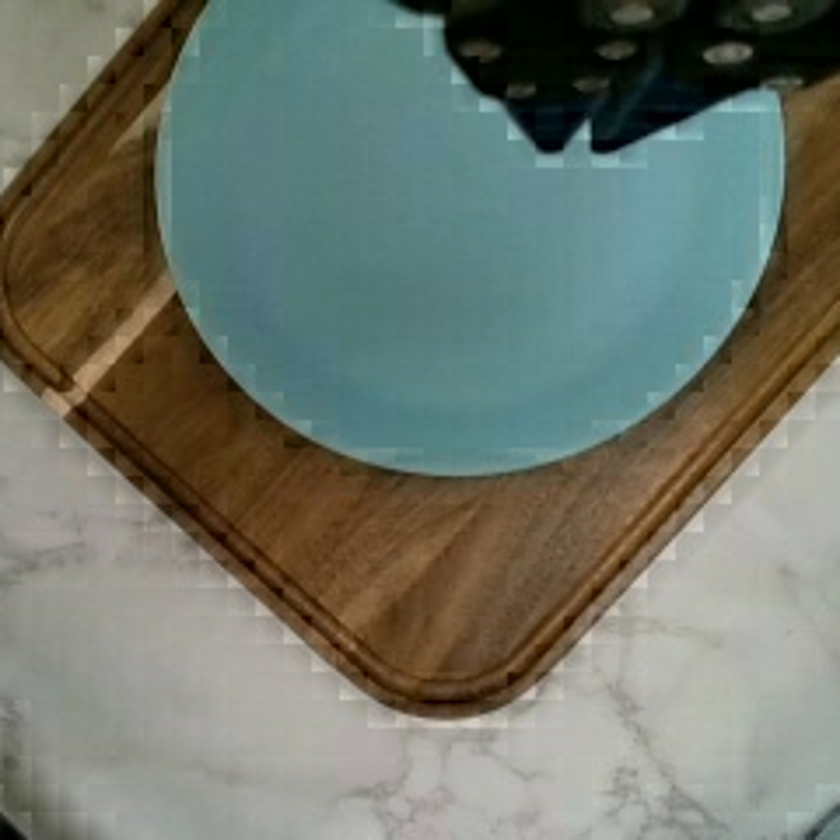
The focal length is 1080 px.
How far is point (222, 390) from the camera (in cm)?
47.7
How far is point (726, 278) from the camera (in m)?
0.430
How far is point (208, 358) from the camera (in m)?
0.479
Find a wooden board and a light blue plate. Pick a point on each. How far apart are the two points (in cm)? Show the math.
Wooden board: at (442, 579), depth ~ 46.0 cm
Light blue plate: at (463, 295), depth ~ 45.4 cm
Gap in the image plane ~ 12.1 cm
Depth gap = 46.0 - 45.4 = 0.6 cm
Straight-line distance = sqrt(gap in the image plane**2 + depth gap**2) = sqrt(12.1**2 + 0.6**2) = 12.1 cm
